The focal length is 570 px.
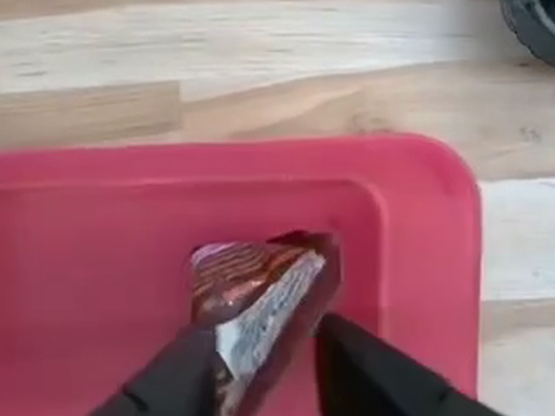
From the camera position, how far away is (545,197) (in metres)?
0.215

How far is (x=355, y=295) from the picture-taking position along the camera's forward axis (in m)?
0.213

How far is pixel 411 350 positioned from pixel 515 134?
8.7 cm

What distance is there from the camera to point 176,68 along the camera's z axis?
205 millimetres

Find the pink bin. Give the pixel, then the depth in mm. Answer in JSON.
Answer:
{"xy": [122, 164], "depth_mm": 203}

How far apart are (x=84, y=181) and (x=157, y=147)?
3.2cm

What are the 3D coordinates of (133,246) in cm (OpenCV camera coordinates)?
(-5.5, 1.4, 20.8)

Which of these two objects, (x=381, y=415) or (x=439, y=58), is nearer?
(x=381, y=415)

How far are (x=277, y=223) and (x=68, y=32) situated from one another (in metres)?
0.104

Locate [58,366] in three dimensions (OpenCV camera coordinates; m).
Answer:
(-0.085, 0.061, 0.207)

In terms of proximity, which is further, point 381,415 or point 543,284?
point 543,284

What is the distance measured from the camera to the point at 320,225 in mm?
211

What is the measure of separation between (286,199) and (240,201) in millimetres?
17

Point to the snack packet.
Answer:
[260, 282]

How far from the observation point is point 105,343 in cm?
20.9

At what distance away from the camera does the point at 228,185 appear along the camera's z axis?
0.684ft

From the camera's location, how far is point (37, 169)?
0.201 meters

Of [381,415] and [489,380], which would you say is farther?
[489,380]

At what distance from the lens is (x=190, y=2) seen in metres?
0.204
